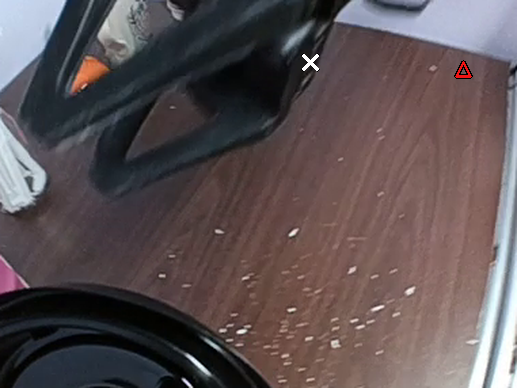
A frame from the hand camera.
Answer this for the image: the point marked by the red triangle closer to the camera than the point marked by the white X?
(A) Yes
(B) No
B

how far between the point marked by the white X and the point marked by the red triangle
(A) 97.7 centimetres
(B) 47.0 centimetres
B

